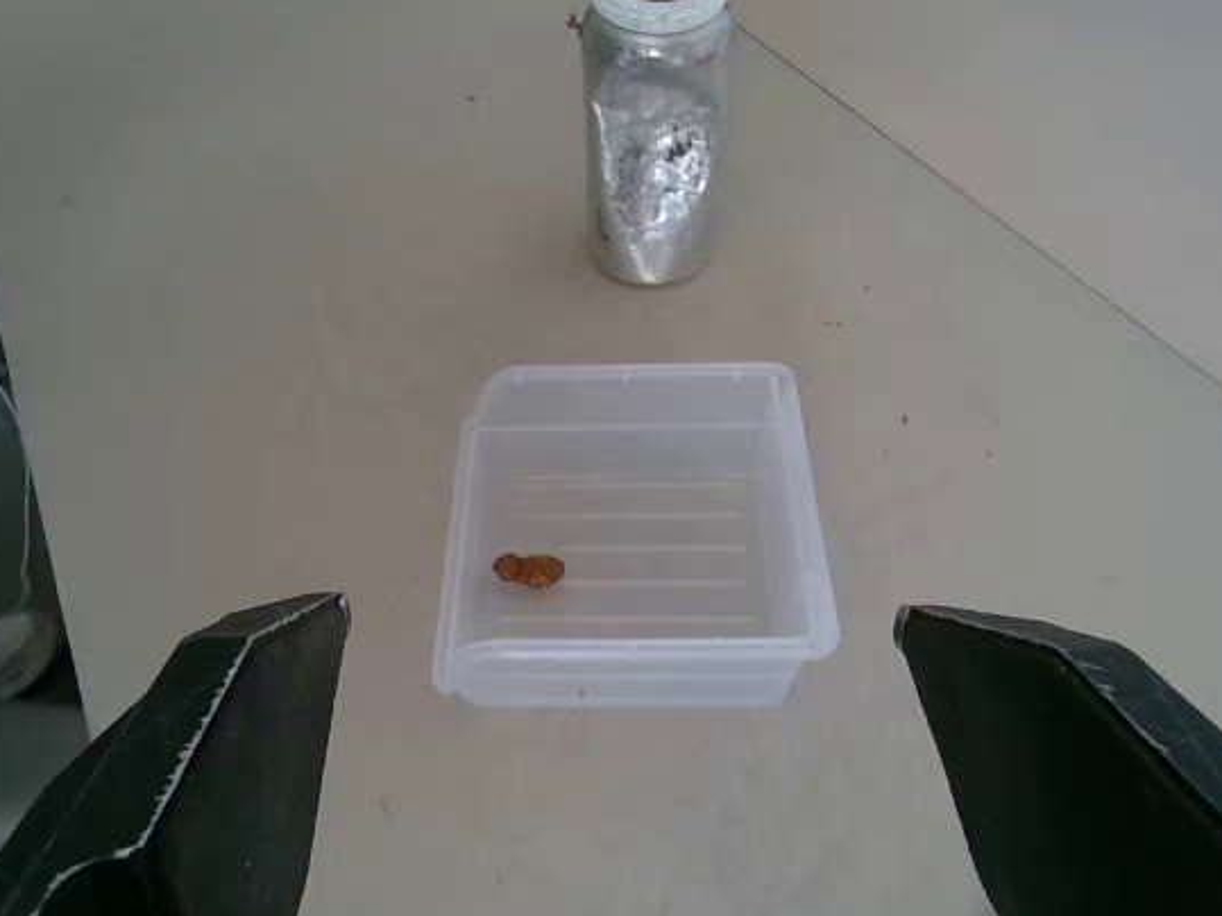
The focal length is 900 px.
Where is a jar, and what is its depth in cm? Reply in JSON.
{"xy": [658, 53], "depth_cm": 29.4}
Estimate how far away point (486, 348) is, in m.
0.347
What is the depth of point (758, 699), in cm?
25.8
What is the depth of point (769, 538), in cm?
28.5
